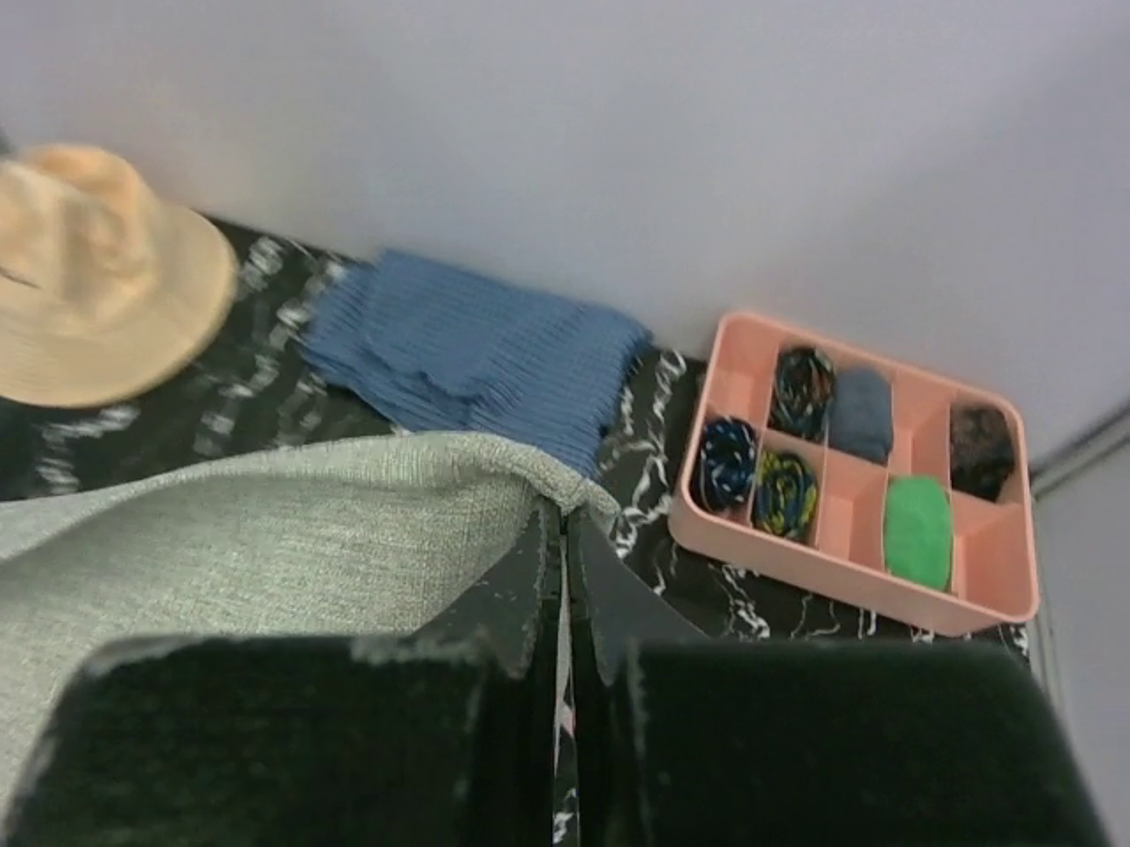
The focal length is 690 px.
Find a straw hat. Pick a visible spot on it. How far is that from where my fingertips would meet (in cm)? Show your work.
Where the fingertips would meet: at (563, 521), depth: about 14.9 cm
Straw hat: at (115, 274), depth: about 61.8 cm
Ahead = object depth - fingertip depth = 61.8 - 14.9 = 46.9 cm
Right of the fingertips: about -41.1 cm
Down from the fingertips: about -16.1 cm
Total distance = sqrt(ahead^2 + right^2 + down^2) = sqrt(46.9^2 + (-41.1)^2 + (-16.1)^2) = 64.4 cm
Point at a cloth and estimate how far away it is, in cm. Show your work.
Position in the image: (445, 348)
Edge pixels: (315, 316), (616, 398)
Apparent size = sqrt((616 - 315)^2 + (398 - 316)^2) = 312 px
Actual size: about 30.6 cm
Depth = focal length * actual size / apparent size = 690 * 30.6 / 312 = 67.7 cm
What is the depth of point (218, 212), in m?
0.752
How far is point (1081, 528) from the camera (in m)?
0.671
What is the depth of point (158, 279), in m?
0.643
